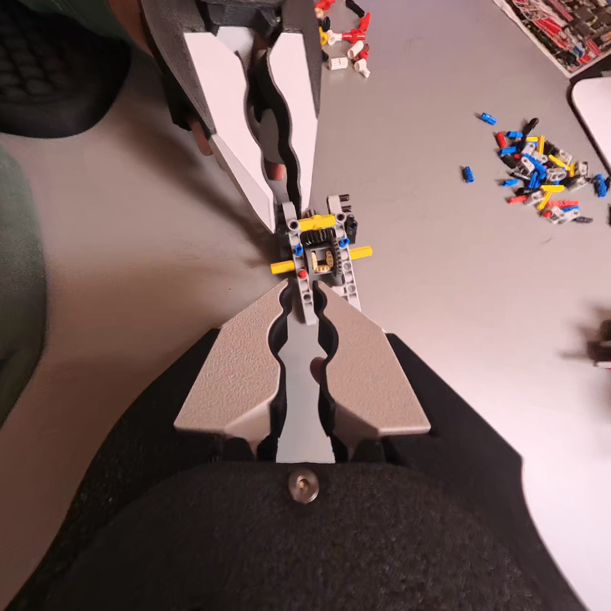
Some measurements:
**Question:** How much larger is the depth of the spot at (522, 73) than that of the spot at (327, 438), in centimetres? Answer in a sentence.
**Answer:** Along the optical axis, the spot at (522, 73) lies beyond the spot at (327, 438) by 10.1 cm.

**Question:** How far back from the lens is the spot at (160, 89), in centimetres? Answer in a sentence.
**Answer:** Looking through the camera, the spot at (160, 89) is about 22.0 cm away.

**Question:** Depth reading at the spot at (452, 234), in centimetres? Answer in a sentence.
**Answer:** The estimated depth of the spot at (452, 234) from the camera is 21.8 cm.

**Question:** If you measured from the camera, would the spot at (382, 20) or the spot at (338, 155) be closer? Answer in a sentence.
**Answer:** Measured from the camera, the closer of the spot at (382, 20) and the spot at (338, 155) is the spot at (338, 155).

**Question:** I'd like the distance from the camera to the spot at (519, 267). Use centimetres. Answer in a sentence.
**Answer:** Seen from the camera, the spot at (519, 267) lies at a depth of 21.8 cm.

